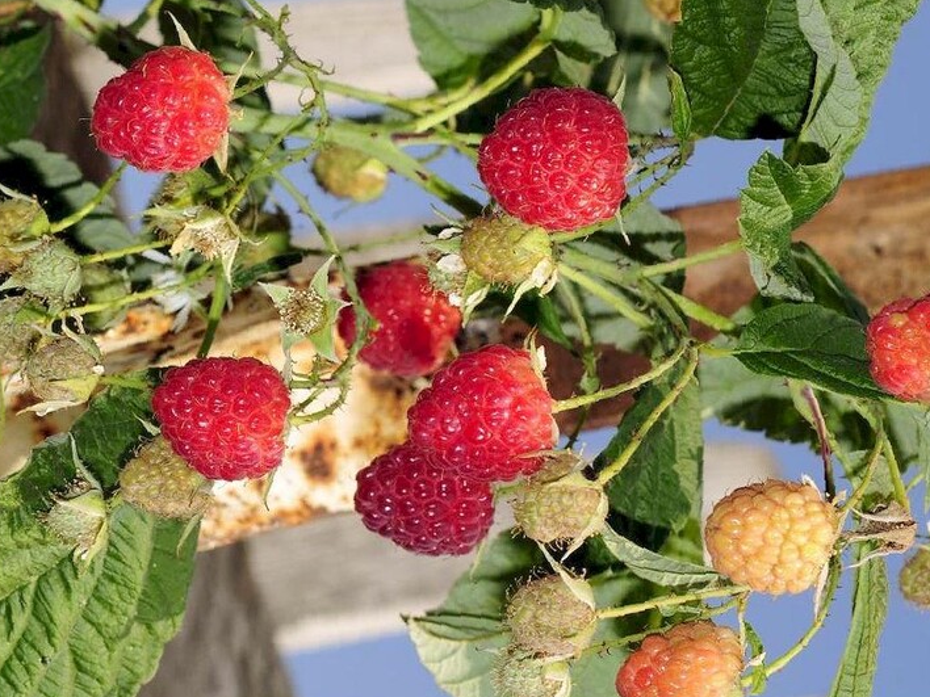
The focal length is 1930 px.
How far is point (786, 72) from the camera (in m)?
0.297
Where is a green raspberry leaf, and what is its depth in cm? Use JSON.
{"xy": [0, 603], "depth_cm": 30.5}
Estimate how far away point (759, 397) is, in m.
0.360
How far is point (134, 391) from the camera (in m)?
0.303
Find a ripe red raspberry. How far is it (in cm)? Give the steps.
Location: (558, 158)
Edges: (481, 179), (628, 141)
Span in the image = sqrt((628 - 481)**2 + (179 - 141)**2) = 152 px
Actual span ~ 2.1 cm
Distance = focal length * actual span / span in the image = 1930 * 2.1 / 152 = 26.7 cm
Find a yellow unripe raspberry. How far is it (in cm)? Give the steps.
Location: (773, 536)
Edges: (707, 541), (836, 532)
Span in the image = sqrt((836 - 707)**2 + (541 - 532)**2) = 129 px
Actual span ~ 1.8 cm
Distance = focal length * actual span / span in the image = 1930 * 1.8 / 129 = 26.9 cm
